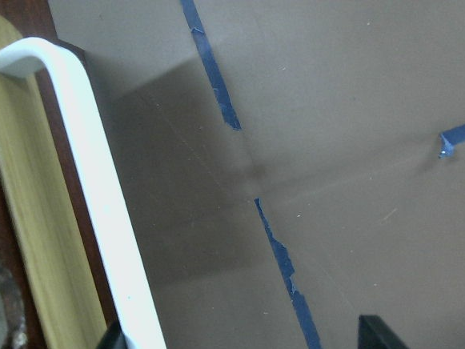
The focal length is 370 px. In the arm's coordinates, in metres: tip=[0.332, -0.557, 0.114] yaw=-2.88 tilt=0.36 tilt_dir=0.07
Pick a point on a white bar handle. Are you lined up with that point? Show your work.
White bar handle: at (31, 54)
Spot straight below the gripper: (287, 269)
Offset right in the image ≈ -0.080 m
Offset up in the image ≈ 0.118 m
Image right, in the arm's axes = (cos(yaw), sin(yaw)) = (cos(-2.88), sin(-2.88)) = (-0.966, -0.259)
Image up, in the arm's axes = (-sin(yaw), cos(yaw)) = (0.259, -0.966)
Move = offset right × image right + offset up × image up = -0.080 × (-0.966, -0.259) + 0.118 × (0.259, -0.966) = (0.108, -0.093) m
Goal = tip + move = (0.332, -0.557) + (0.108, -0.093) = (0.440, -0.650) m
Length of the move = √(0.108² + (-0.093)²) = 0.143 m
Lined up (within 0.02 m)? 0.143 ≥ 0.02, so no
